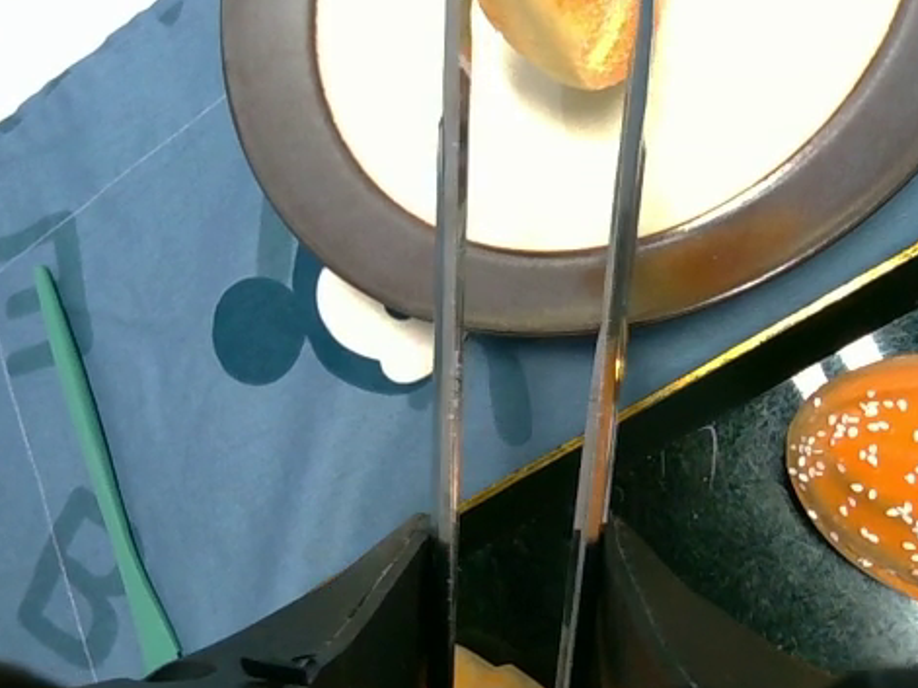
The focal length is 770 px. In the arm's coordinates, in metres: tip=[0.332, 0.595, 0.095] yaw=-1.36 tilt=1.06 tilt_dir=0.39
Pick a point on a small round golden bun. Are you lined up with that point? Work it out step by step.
Small round golden bun: pixel (570, 18)
Spot straight below the gripper: (594, 540)
Gap right in the picture ≈ 0.007 m (measured in the arm's xy plane; from this camera angle, the point appears left of the landing spot)
Gap up in the picture ≈ 0.118 m
Picture right, in the arm's axes = (cos(yaw), sin(yaw)) = (cos(-1.36), sin(-1.36)) = (0.209, -0.978)
Picture up, in the arm's axes = (-sin(yaw), cos(yaw)) = (0.978, 0.209)
Move = gap right · picture right + gap up · picture up = 0.007 · (0.209, -0.978) + 0.118 · (0.978, 0.209) = (0.117, 0.018) m
Target = tip + move = (0.332, 0.595) + (0.117, 0.018) = (0.449, 0.613) m
Length of the move = √(0.117² + 0.018²) = 0.118 m
Lined up (within 0.02 m)? 0.118 ≥ 0.02, so no
